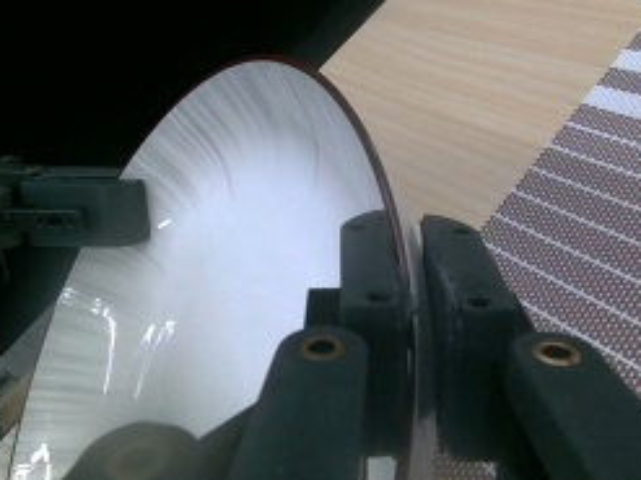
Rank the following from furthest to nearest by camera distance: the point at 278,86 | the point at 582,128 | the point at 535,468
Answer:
1. the point at 582,128
2. the point at 278,86
3. the point at 535,468

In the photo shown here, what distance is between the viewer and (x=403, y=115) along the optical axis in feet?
0.90

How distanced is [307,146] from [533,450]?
0.361 feet

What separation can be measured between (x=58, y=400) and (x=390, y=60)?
22.6cm

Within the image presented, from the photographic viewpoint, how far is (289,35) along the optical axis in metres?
1.34

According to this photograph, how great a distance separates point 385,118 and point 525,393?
0.756ft

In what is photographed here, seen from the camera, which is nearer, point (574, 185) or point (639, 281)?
point (639, 281)

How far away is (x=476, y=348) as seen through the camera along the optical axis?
76mm

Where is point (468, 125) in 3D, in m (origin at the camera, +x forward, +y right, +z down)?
(0.251, 0.067, -0.052)

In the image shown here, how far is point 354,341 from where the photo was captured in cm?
7.1

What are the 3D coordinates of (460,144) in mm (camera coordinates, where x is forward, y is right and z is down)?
(247, 63, -43)

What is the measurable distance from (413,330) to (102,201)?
0.473 ft

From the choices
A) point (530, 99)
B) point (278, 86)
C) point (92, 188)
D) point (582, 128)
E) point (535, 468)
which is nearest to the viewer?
point (535, 468)

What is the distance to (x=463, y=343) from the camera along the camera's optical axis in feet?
0.25

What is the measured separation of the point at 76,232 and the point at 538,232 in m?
0.16

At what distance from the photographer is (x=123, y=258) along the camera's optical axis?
20.4cm

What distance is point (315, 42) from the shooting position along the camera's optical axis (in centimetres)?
138.3

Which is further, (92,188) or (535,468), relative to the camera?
(92,188)

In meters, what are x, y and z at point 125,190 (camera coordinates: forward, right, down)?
(0.193, -0.065, -0.017)

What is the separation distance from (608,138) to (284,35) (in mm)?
1216

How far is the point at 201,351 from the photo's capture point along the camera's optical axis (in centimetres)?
18.9

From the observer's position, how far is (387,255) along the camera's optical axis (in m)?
0.09

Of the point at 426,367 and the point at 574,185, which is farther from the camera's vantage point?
the point at 574,185
